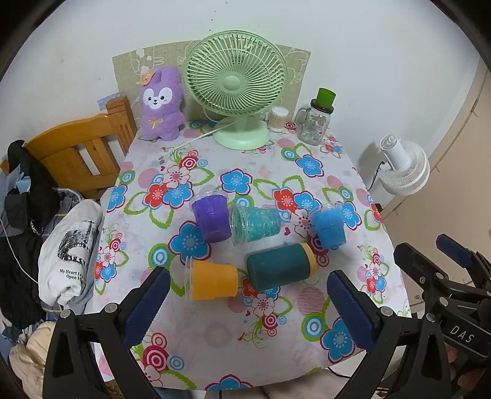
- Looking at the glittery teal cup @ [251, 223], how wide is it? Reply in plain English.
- It measures about 2.2 inches.
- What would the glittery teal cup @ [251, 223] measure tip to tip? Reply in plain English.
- Somewhere around 3.5 inches.
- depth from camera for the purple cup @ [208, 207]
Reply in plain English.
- 12.7 inches or so.
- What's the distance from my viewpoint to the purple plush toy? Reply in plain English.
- Approximately 15.9 inches.
